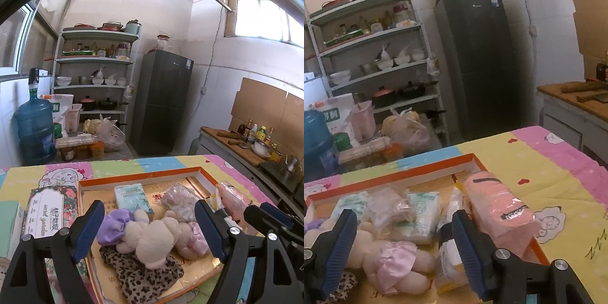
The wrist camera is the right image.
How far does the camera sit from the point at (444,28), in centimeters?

163.4

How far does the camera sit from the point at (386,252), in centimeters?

17.8

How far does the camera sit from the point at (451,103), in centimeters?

219.6

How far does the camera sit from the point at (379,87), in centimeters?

186.7

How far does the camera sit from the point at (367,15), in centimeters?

163.8

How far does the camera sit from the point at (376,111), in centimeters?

179.6

